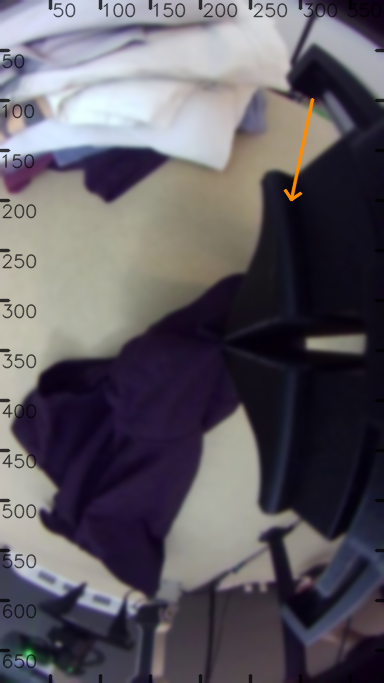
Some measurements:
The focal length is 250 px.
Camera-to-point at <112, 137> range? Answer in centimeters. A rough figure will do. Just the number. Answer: 15
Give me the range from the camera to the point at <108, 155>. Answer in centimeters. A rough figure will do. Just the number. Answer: 19
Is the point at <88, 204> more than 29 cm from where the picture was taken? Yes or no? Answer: no
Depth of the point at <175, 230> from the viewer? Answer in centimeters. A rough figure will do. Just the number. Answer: 22
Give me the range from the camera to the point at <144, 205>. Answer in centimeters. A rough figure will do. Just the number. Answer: 22
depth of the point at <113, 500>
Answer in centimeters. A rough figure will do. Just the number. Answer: 24
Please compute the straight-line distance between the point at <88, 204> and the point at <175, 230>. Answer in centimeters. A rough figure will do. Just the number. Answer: 10
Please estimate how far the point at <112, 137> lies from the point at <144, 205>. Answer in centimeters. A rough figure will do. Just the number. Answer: 8
